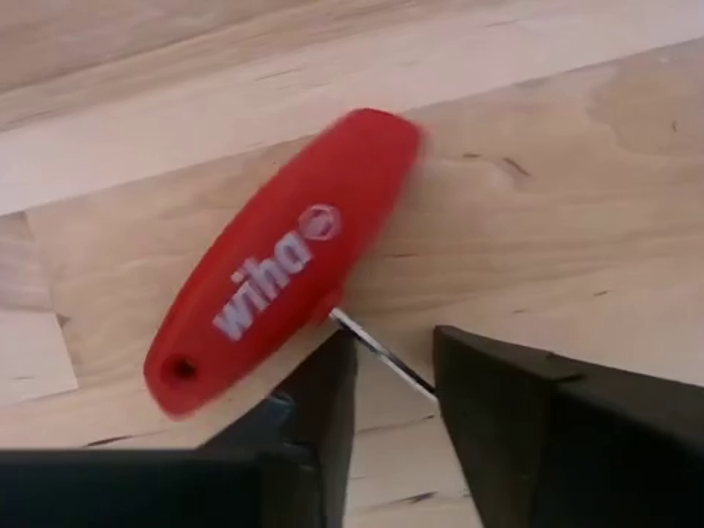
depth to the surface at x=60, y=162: 10.6cm
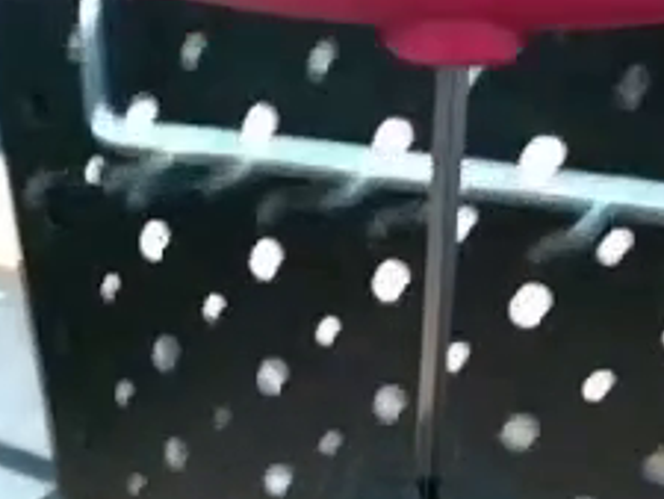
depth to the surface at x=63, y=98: 18.5cm
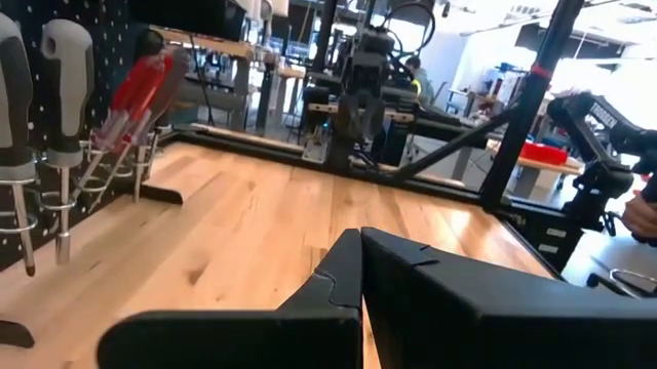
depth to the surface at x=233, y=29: 37.7cm
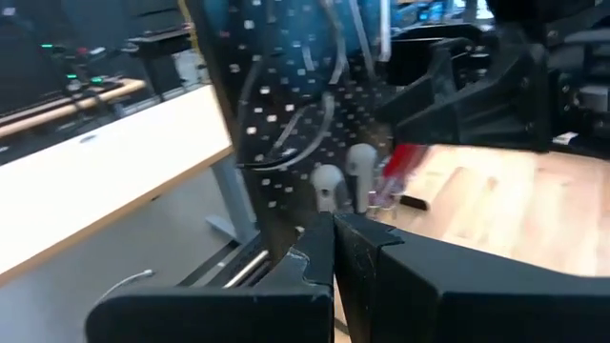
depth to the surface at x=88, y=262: 184.2cm
